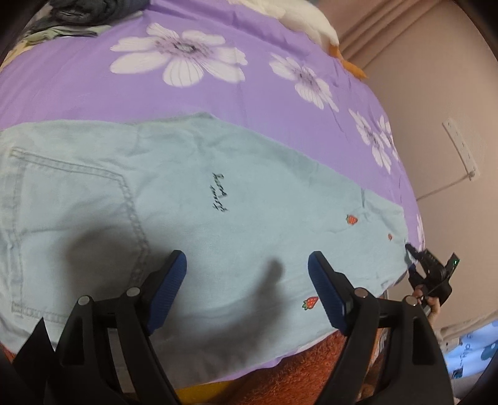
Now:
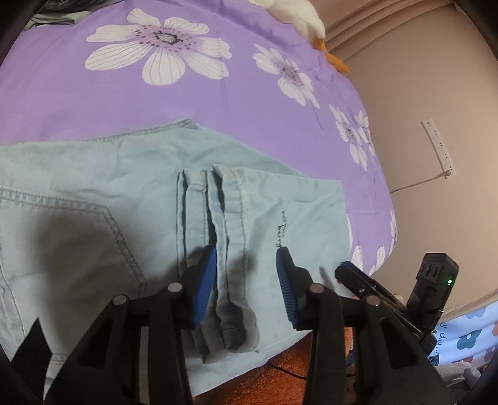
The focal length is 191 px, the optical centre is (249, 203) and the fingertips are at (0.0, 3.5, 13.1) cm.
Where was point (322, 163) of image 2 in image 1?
[342, 161]
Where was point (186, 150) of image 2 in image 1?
[202, 135]
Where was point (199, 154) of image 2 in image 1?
[214, 140]
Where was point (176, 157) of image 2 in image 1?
[193, 141]
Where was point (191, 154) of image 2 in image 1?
[207, 139]
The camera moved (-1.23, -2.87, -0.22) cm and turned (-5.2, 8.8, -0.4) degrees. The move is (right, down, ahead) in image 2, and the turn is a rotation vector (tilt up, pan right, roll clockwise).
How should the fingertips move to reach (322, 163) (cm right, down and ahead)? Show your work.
Match in image 1: (342, 161)
Lens distortion: too large to triangulate
Depth ≈ 31.6 cm
Right of the camera ≈ 12.9 cm
Down from the camera ≈ -7.0 cm
From the fingertips = (right, down, depth) − fingertips = (12.9, -7.0, 31.6) − (0.0, 3.5, 13.1) = (12.9, -10.5, 18.5) cm
Between the fingers? no
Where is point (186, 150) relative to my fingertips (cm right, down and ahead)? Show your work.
Match in image 1: (202, 135)
Lens distortion: small
With the camera's turn undone = (202, 135) rotated by (5.2, -8.8, 0.4) degrees = (167, 110)
Shift in y = 110 − 150 = -40 px
Pixels from centre = 110 − 203 = -93 px
Depth = (focal length × move down − pixels from centre × move ahead) ÷ shift = (191 × (-2.87) − (-93) × (-0.22)) ÷ (-40) = (-548.17 − 20.46) ÷ (-40) = -568.63 ÷ (-40) = 14.2 cm
Right of the camera ≈ -5.0 cm
Down from the camera ≈ -4.2 cm
From the fingertips = (right, down, depth) − fingertips = (-5.0, -4.2, 14.2) − (0.0, 3.5, 13.1) = (-5.0, -7.7, 1.1) cm
Between the fingers? no
